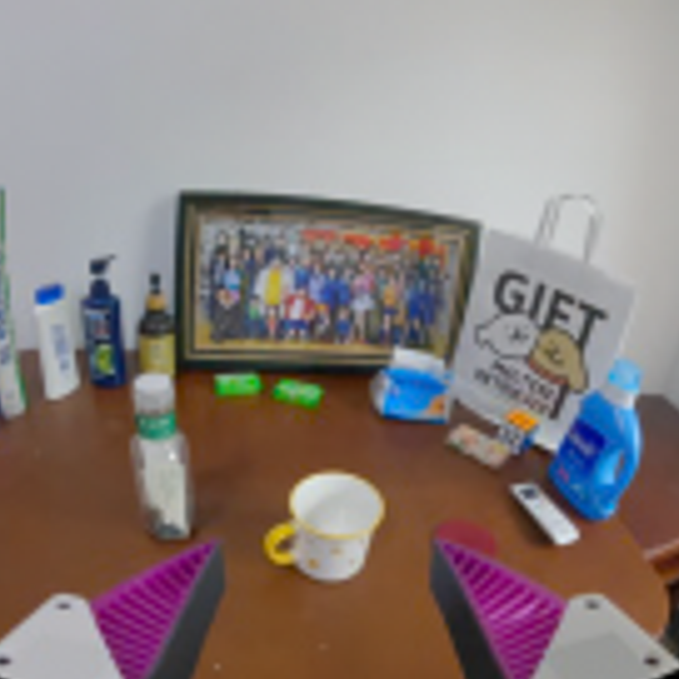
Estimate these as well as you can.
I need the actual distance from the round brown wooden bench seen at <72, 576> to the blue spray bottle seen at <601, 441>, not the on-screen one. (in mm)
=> 716 mm.
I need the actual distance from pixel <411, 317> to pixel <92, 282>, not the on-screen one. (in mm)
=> 624 mm.
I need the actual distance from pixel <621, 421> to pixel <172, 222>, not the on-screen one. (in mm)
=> 856 mm.
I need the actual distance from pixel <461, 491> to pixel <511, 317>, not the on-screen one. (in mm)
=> 324 mm.
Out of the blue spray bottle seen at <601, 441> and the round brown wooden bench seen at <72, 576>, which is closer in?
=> The round brown wooden bench.
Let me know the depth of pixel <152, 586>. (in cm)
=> 10.3 cm.
